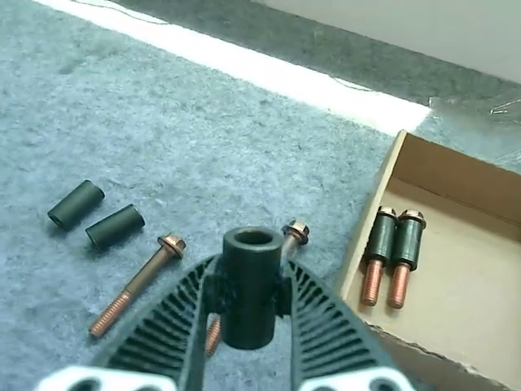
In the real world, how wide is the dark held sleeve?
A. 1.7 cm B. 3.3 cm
A. 1.7 cm
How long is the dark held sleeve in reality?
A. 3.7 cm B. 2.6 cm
A. 3.7 cm
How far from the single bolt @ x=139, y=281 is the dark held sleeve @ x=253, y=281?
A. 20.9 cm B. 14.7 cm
B. 14.7 cm
